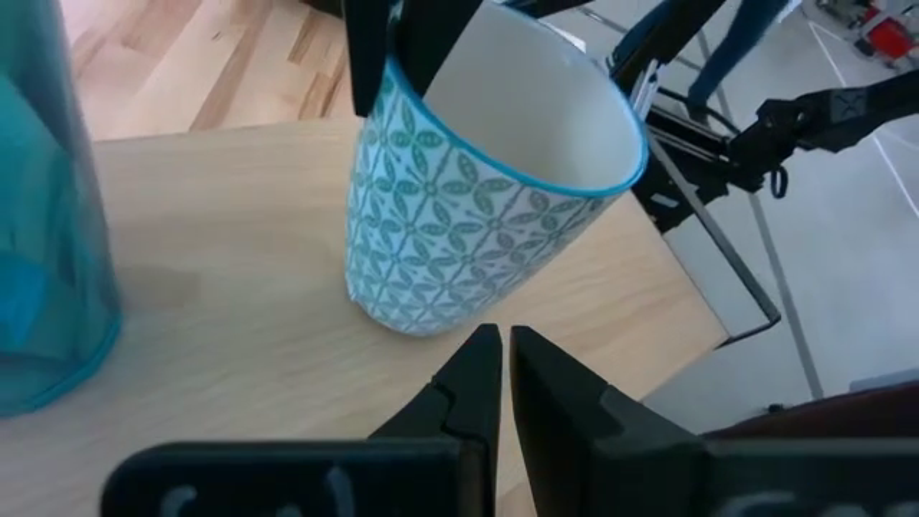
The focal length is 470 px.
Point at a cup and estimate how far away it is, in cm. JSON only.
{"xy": [496, 162], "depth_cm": 11.1}
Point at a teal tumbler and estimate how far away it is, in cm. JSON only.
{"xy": [59, 292], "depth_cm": 12.1}
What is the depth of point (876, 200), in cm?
316.6
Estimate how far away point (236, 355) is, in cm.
16.9
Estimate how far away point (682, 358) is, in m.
0.258
